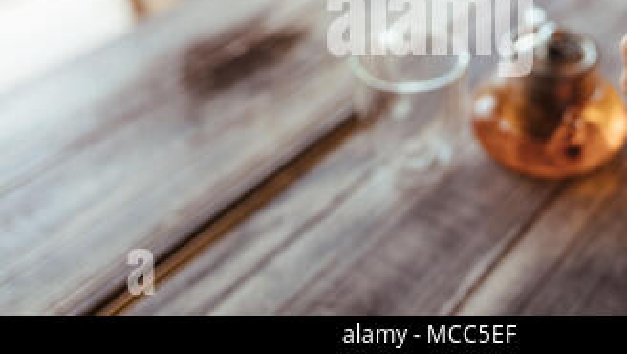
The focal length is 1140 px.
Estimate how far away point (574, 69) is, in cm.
70.8
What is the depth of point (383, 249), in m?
0.69
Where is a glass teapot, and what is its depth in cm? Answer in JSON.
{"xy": [551, 108], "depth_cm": 73.3}
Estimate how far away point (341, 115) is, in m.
0.79
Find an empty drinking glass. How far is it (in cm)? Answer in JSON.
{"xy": [411, 110], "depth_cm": 78.3}
